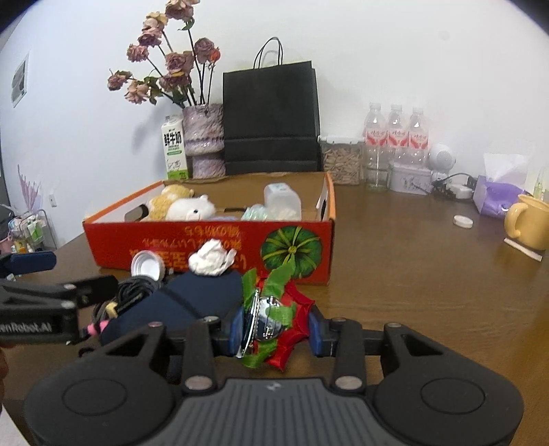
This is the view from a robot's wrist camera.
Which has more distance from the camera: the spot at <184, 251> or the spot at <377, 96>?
the spot at <377, 96>
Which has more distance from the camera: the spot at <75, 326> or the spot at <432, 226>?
the spot at <432, 226>
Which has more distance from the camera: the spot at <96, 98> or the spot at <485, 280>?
the spot at <96, 98>
